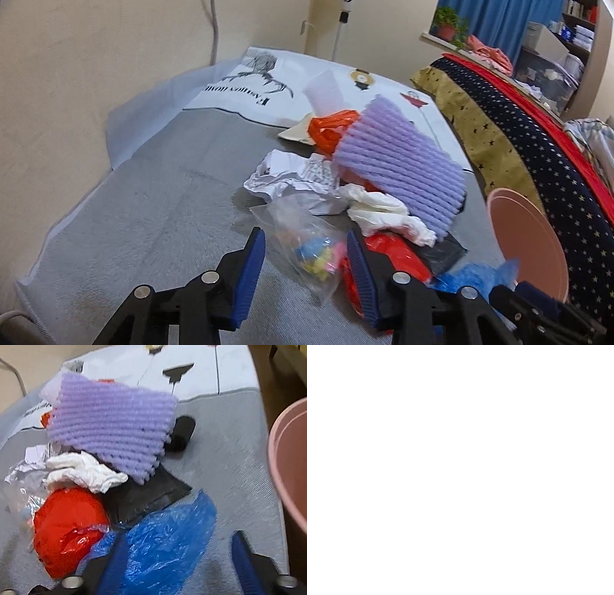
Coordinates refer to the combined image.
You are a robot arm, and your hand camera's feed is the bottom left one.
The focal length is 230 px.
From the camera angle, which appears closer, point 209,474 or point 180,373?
point 209,474

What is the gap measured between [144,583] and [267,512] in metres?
0.101

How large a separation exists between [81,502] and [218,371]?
276mm

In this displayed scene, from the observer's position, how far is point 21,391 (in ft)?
1.501

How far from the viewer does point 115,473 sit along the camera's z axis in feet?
0.667

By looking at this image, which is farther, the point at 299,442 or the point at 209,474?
the point at 299,442

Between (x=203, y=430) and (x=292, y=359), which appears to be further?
(x=292, y=359)

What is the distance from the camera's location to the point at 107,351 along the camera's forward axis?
54.6 cm

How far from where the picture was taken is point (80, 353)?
2.208 feet

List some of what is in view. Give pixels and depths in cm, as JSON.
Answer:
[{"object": "shiny red plastic ball", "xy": [66, 528], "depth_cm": 17.0}, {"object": "glossy blue plastic bag", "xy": [165, 555], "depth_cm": 11.8}, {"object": "flat black pouch", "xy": [141, 494], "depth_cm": 19.8}]

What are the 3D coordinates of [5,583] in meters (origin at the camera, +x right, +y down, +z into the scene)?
(-0.155, 0.110, 0.179)

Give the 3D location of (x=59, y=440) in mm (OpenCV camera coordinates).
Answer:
(-105, -33, 243)

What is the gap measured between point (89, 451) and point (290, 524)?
0.196 m

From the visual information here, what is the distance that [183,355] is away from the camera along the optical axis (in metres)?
0.412

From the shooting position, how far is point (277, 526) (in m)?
0.141

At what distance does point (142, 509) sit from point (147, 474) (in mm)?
31

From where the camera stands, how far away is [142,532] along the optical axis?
13.1 centimetres

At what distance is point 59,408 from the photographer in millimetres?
239
